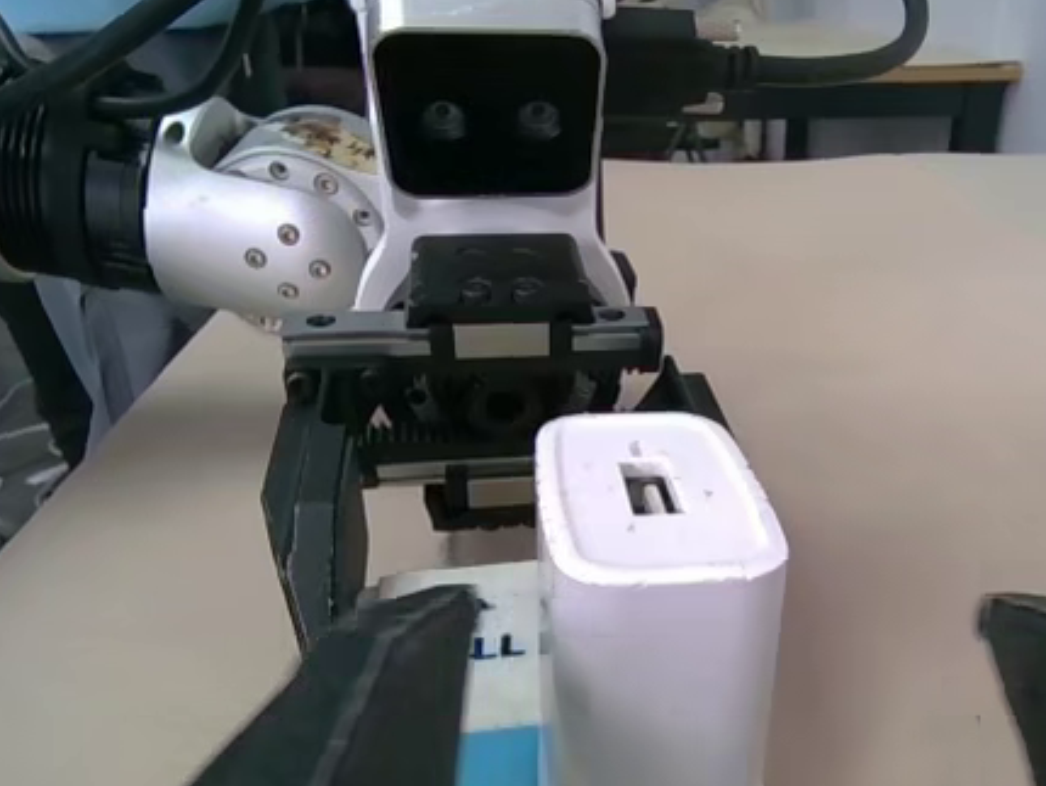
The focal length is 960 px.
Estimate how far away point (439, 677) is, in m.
0.095
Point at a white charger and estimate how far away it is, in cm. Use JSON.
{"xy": [660, 534], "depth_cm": 10.0}
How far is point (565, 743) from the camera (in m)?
0.103
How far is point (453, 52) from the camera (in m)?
0.173
